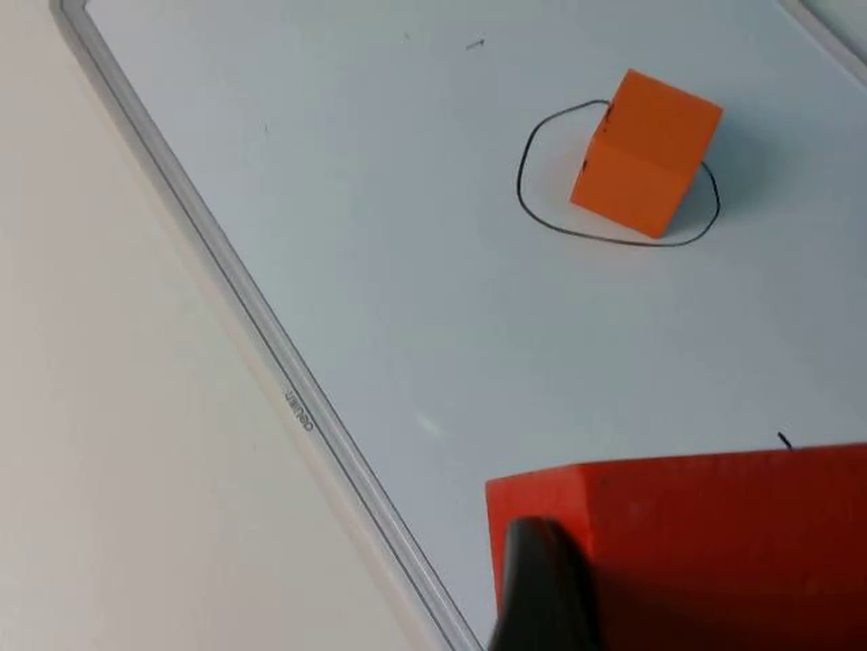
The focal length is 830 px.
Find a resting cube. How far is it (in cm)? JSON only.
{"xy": [652, 139], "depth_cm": 39.5}
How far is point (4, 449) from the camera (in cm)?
37.3
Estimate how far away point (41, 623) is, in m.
0.34
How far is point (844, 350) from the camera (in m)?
0.42
